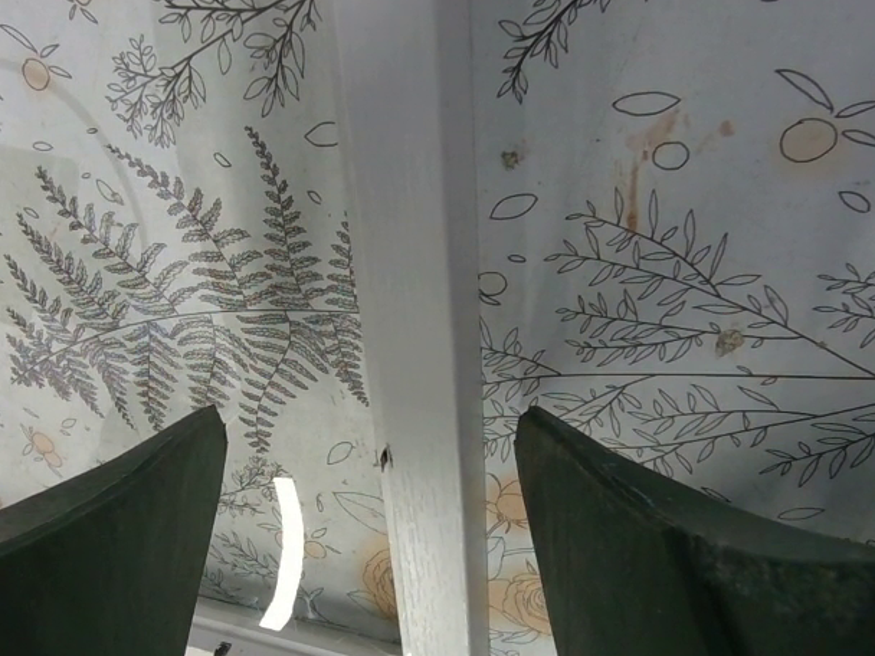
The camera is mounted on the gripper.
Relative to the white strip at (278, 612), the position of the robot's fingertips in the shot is higher.
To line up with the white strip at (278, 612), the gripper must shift left.
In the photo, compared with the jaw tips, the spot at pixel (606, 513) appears lower.
